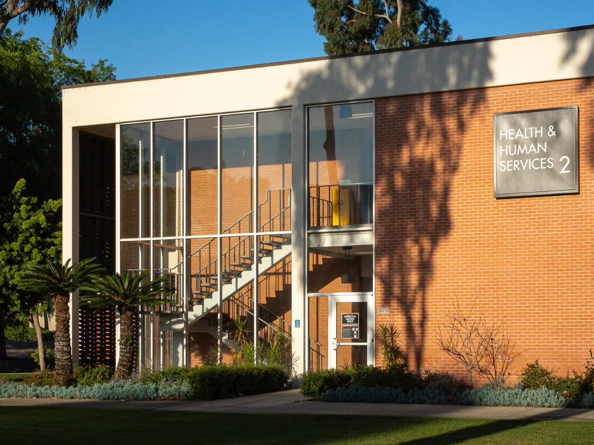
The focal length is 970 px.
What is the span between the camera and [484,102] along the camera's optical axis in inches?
800

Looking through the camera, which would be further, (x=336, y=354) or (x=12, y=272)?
(x=12, y=272)

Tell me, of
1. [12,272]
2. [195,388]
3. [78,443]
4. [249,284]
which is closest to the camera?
[78,443]

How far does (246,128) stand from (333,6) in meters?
22.8

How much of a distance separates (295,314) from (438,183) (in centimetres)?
449

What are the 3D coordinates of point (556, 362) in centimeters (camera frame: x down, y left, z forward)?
(276, -512, 1896)

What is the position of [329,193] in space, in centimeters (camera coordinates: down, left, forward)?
(-67, -74, 2214)

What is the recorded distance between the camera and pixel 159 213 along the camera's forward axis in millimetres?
24218

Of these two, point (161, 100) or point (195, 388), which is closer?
point (195, 388)

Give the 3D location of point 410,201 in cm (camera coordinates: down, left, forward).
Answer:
(-45, -246, 2091)

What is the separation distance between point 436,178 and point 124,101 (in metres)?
8.53

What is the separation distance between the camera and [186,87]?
23715 mm

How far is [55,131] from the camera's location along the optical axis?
43071 mm

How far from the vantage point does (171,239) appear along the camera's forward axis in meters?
23.9

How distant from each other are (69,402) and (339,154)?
315 inches

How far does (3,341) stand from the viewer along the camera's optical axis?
40868mm

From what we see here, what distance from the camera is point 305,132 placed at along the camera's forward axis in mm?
22308

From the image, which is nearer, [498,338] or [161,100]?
[498,338]

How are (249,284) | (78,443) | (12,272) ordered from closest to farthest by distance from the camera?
(78,443) < (249,284) < (12,272)

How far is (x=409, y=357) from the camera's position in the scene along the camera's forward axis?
20630 millimetres

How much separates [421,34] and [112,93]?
22.9 metres

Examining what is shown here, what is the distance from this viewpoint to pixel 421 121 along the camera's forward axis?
68.9ft

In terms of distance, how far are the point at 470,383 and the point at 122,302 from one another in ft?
24.7
